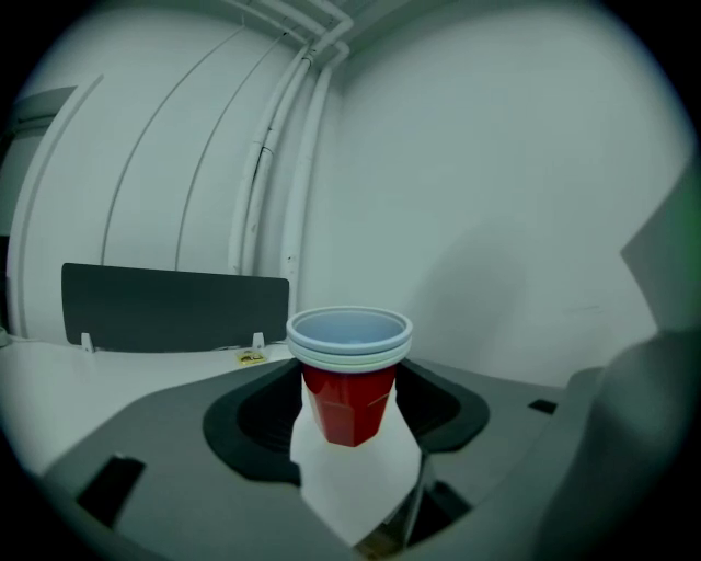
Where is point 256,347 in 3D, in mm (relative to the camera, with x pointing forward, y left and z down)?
(505, 324, 232)

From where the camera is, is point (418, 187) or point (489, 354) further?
point (418, 187)

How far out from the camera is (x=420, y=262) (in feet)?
1.77

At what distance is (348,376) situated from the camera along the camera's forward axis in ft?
0.22

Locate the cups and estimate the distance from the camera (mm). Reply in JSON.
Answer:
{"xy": [351, 376], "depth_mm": 67}

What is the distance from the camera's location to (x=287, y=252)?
2.062 ft

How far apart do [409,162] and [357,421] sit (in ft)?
2.56

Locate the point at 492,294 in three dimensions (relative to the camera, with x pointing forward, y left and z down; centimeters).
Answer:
(37.7, -39.2, 3.7)

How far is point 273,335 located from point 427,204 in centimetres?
72.7

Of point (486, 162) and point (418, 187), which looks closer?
point (486, 162)

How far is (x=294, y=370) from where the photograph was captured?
0.243 feet

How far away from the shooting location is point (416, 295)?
1.772ft

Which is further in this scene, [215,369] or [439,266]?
[439,266]

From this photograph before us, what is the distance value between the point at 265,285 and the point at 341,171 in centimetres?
77.2

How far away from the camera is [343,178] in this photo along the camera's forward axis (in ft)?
2.77

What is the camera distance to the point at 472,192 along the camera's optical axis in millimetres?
413

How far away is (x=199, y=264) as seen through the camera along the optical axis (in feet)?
1.56

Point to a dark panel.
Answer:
(175, 309)

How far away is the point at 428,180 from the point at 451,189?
0.10 metres
